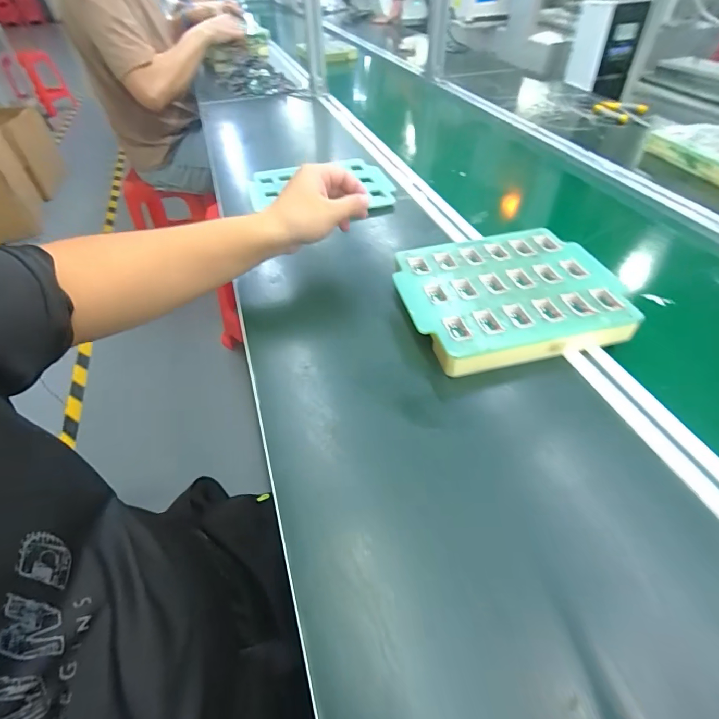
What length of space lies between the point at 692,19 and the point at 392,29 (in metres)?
1.332

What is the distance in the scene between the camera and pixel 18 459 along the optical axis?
0.218 meters

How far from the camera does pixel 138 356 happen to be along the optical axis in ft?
2.892

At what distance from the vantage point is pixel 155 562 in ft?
0.893

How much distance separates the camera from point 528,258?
17.84 inches

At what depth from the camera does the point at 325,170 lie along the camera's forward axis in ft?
1.471

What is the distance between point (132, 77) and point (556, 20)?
1.291 meters

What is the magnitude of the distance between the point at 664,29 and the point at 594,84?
57.5cm

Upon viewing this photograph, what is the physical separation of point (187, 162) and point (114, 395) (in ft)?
2.878

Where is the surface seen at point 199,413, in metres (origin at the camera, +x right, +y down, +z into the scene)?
(-0.368, 0.125, 0.909)

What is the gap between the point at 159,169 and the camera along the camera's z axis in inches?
53.37

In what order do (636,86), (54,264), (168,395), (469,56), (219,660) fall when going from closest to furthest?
1. (219,660)
2. (54,264)
3. (168,395)
4. (636,86)
5. (469,56)

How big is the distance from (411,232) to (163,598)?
517 millimetres

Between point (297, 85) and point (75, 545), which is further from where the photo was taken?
point (297, 85)

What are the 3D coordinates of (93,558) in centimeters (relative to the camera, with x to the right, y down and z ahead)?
(-16.1, 12.1, 24.0)

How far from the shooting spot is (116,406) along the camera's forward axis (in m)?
0.869

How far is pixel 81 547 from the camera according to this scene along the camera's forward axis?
9.28 inches

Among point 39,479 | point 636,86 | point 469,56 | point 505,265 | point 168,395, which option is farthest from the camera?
point 469,56

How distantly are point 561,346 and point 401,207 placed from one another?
1.136 feet

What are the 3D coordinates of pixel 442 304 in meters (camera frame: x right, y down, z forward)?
(0.086, -0.058, 0.411)

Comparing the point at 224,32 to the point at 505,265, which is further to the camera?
the point at 224,32

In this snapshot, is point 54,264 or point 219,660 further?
point 54,264

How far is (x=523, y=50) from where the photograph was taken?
1280 millimetres
